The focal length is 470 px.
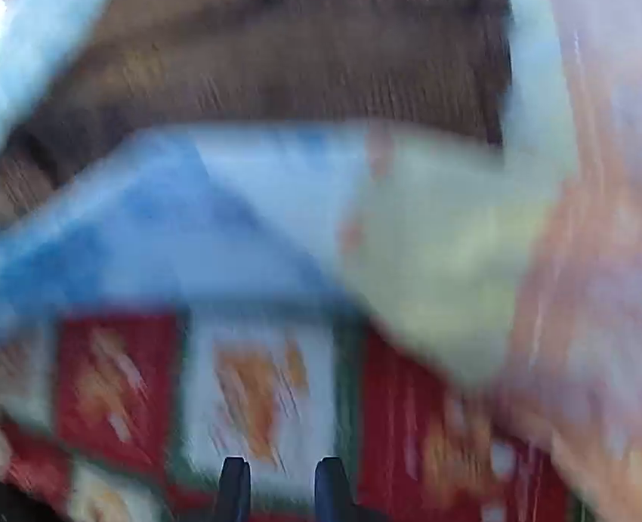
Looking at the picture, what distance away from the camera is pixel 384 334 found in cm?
18.6

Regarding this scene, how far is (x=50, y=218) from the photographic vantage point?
222 mm

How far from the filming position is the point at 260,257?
20.2cm

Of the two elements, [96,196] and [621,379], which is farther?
[96,196]

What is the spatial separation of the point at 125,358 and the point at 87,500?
0.09m

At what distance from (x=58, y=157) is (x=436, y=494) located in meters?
0.33

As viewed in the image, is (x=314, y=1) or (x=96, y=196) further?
(x=314, y=1)

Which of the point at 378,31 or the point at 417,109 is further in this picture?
the point at 378,31

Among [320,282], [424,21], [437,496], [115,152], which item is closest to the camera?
[437,496]

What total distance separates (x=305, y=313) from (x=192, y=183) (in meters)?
0.08

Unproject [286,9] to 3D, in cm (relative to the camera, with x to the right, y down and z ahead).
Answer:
(-1.9, -17.4, 28.5)

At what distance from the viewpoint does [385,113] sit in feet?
0.71

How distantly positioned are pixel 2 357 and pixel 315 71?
0.28m

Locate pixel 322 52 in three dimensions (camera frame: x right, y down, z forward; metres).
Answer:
(0.003, -0.121, 0.250)

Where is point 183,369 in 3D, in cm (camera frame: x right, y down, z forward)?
(-6.6, 5.1, 21.2)

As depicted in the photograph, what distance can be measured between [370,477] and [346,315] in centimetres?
6.8

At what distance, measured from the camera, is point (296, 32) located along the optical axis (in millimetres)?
268

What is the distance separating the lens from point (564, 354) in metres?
0.15

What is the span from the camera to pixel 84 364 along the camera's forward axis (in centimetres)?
23.7

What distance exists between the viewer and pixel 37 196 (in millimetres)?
296

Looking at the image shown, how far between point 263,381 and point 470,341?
90 mm

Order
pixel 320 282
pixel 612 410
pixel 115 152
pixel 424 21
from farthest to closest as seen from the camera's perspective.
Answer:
pixel 115 152
pixel 424 21
pixel 320 282
pixel 612 410

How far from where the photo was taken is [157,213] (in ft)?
0.68
